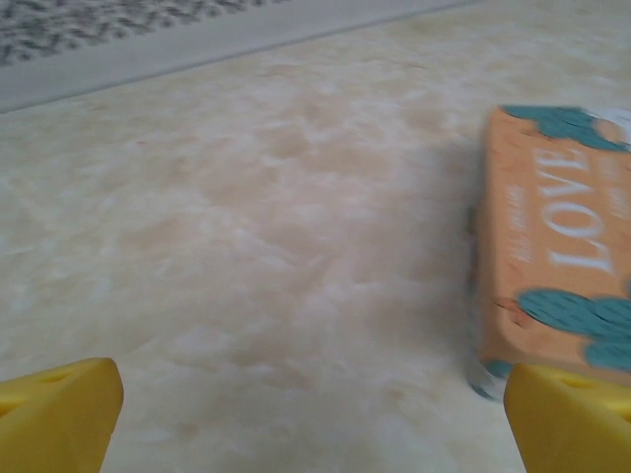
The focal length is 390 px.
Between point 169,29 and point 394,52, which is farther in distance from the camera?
point 169,29

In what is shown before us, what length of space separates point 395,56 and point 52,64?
0.43m

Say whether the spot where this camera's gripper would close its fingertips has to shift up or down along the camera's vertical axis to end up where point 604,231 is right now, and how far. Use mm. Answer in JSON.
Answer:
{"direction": "up", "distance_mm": 38}

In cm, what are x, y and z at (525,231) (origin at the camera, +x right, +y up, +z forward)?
(10.8, 0.4, 19.2)

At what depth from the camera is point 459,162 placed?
0.33 meters

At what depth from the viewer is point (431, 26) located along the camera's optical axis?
1.579ft

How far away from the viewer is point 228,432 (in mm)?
221

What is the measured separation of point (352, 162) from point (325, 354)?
17.7 centimetres

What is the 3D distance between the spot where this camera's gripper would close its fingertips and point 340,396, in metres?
0.14

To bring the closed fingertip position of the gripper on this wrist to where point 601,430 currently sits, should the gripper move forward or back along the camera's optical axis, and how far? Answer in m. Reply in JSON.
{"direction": "back", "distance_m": 0.029}

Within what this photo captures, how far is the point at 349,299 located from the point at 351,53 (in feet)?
1.09

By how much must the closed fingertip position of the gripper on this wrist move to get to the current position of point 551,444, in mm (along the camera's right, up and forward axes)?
(48, -7, -16)

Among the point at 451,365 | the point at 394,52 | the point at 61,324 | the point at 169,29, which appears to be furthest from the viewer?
the point at 169,29

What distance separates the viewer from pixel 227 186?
0.35 m

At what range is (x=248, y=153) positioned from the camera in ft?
1.22

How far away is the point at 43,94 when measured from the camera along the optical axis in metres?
0.50

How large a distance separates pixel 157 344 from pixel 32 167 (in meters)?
0.28

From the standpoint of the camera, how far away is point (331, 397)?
226 millimetres

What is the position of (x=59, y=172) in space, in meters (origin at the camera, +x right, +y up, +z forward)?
(-0.256, 0.069, 0.394)

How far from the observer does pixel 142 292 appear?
289mm

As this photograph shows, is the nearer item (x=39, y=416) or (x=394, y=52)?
(x=39, y=416)

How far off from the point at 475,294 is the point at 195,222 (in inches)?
8.78

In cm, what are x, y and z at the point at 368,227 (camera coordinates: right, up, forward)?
(4.6, 1.0, 29.9)

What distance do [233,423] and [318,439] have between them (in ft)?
0.17

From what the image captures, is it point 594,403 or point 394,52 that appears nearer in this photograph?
point 594,403

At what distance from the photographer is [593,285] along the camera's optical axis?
0.17m

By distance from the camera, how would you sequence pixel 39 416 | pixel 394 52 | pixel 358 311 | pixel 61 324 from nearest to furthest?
1. pixel 39 416
2. pixel 358 311
3. pixel 61 324
4. pixel 394 52
